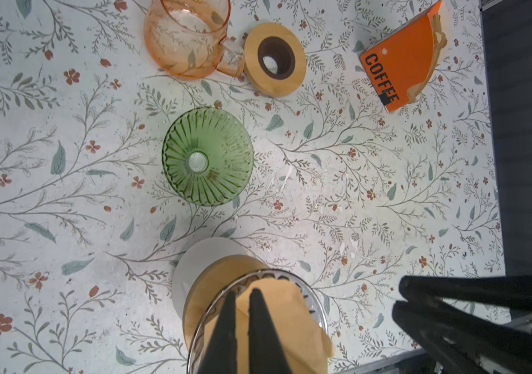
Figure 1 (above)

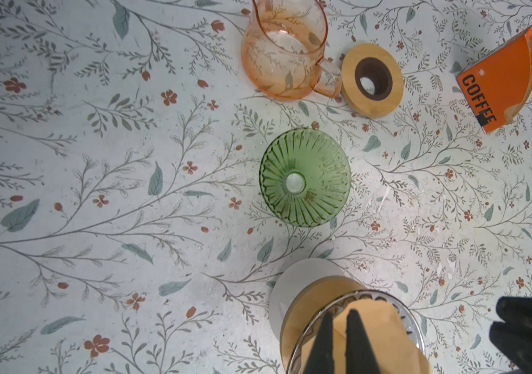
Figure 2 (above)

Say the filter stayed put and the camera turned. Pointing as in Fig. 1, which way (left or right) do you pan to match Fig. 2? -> left
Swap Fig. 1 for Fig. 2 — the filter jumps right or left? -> right
